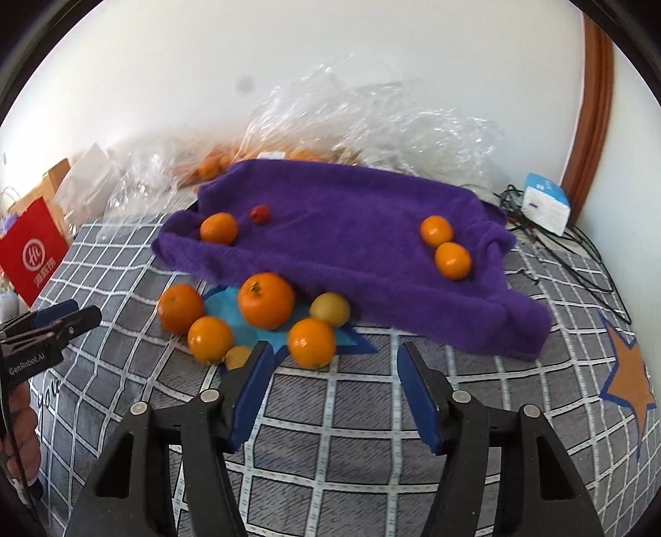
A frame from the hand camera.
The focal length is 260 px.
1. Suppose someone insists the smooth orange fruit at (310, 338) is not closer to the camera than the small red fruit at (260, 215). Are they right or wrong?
wrong
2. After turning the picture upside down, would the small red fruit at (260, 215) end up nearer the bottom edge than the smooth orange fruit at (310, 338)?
yes
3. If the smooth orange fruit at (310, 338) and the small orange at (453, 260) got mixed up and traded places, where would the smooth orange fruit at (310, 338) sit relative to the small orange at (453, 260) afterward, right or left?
right
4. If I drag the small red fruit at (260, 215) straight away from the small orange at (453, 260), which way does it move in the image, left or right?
left
